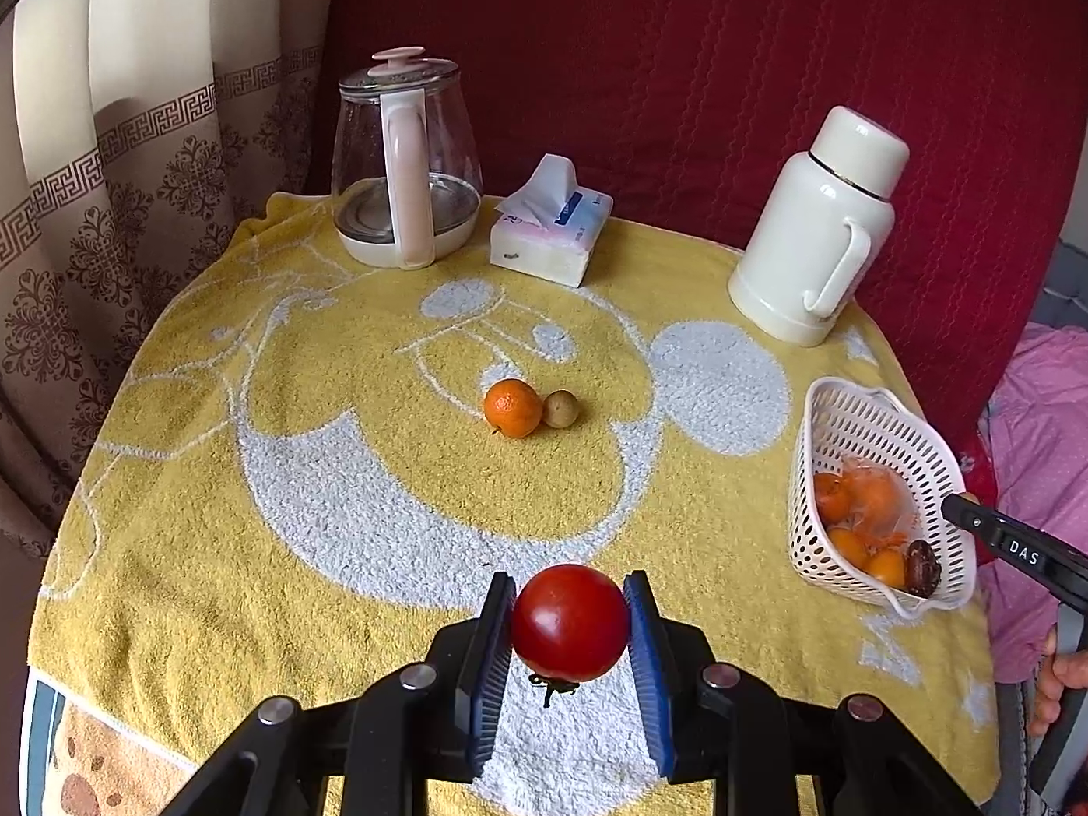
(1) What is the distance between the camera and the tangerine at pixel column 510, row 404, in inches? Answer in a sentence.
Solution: In this image, the depth of the tangerine at pixel column 510, row 404 is roughly 11.8 in.
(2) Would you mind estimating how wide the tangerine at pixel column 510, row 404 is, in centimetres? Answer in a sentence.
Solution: A gripper closing on the tangerine at pixel column 510, row 404 needs an opening of about 3.9 cm.
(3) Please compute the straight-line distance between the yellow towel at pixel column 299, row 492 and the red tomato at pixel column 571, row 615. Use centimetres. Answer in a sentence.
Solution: The 3D distance between the yellow towel at pixel column 299, row 492 and the red tomato at pixel column 571, row 615 comes to 24.5 cm.
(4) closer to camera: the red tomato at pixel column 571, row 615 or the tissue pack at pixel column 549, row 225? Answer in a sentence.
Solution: Of the red tomato at pixel column 571, row 615 and the tissue pack at pixel column 549, row 225, the one in front from the camera's view is the red tomato.
